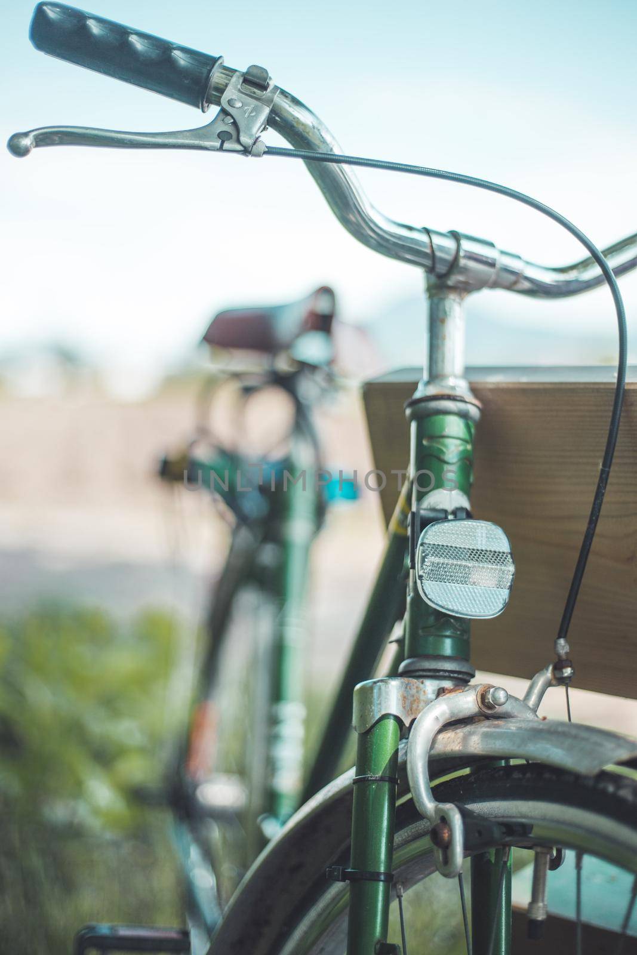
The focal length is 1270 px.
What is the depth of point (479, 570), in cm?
64.7
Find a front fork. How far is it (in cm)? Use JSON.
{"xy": [381, 738], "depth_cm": 62.4}
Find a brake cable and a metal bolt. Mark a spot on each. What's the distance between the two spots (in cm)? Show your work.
Brake cable: at (622, 345), depth ≈ 66.2 cm
Metal bolt: at (539, 894), depth ≈ 62.7 cm
Gap across the image ≈ 27.9 cm
Depth gap = 66.2 - 62.7 = 3.5 cm
Distance = √(gap across the image² + depth gap²) = √(27.9² + 3.5²) = 28.1 cm
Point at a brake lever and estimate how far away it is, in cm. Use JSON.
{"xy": [209, 136], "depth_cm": 61.5}
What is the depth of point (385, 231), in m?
0.671
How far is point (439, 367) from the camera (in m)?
0.697
